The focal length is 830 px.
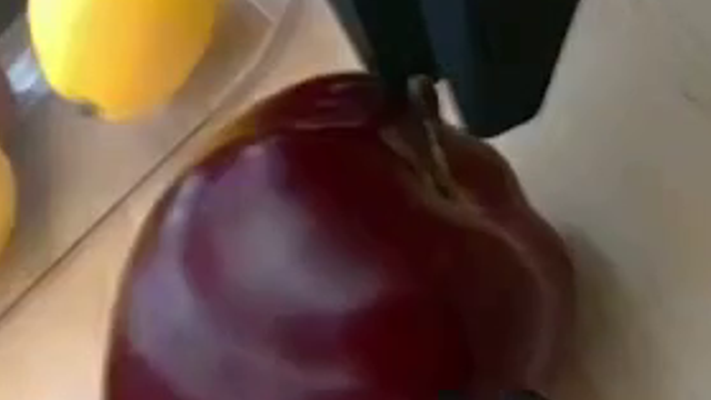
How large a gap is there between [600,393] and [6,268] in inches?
8.75

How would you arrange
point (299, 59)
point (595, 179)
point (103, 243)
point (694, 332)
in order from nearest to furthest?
point (694, 332), point (595, 179), point (299, 59), point (103, 243)

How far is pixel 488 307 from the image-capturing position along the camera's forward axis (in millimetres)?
115

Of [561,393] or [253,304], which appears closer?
[253,304]

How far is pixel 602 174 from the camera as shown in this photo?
16.2 cm

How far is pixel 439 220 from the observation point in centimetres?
11.5

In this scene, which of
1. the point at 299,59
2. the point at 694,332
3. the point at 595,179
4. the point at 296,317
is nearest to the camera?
the point at 296,317

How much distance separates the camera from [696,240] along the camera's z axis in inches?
5.65

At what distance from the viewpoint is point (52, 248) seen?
0.923ft

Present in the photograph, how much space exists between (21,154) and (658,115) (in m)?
0.232

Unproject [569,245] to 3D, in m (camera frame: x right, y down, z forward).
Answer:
(0.042, 0.009, 0.160)

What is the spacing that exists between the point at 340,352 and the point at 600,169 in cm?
7.7

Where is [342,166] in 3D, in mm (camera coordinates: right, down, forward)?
(-2, -4, 118)

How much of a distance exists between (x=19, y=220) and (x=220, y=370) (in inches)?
7.94

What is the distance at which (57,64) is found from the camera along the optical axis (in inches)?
9.32

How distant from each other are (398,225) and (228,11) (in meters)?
0.170

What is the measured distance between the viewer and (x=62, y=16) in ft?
0.766

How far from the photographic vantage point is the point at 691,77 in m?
0.159

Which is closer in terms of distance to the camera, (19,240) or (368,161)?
(368,161)

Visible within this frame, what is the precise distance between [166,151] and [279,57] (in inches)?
1.81

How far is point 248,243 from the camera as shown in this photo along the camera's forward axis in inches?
4.76

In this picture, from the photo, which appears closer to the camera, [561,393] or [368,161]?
[368,161]

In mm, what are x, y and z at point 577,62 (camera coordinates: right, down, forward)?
(48, -29, 179)
